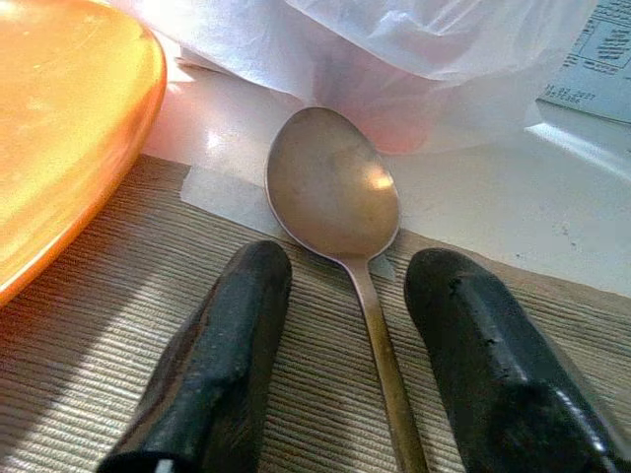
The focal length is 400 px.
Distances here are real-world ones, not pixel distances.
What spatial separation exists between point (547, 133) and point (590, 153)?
1.9cm

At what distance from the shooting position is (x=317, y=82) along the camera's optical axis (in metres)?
0.120

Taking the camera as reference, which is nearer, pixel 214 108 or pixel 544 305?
pixel 544 305

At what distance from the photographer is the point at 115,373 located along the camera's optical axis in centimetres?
8.7

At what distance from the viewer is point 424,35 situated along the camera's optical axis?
0.315ft

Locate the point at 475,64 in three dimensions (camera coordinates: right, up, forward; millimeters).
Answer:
(43, 44, 104)

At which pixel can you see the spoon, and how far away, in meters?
(335, 197), 0.122 meters

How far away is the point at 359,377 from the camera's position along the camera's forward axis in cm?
9.1

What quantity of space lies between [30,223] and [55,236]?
14 millimetres

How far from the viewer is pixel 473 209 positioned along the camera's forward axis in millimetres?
136

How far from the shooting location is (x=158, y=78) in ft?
0.446

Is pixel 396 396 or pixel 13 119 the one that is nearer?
pixel 396 396

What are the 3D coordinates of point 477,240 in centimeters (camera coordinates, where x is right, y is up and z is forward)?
(5.2, -0.3, 12.6)

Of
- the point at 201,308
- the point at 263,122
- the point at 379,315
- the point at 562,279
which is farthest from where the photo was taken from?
the point at 263,122

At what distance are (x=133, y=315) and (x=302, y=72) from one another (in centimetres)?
8.1

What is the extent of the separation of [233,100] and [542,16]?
0.105 m

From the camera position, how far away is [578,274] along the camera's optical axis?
123 mm

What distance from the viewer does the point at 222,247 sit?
0.362 feet
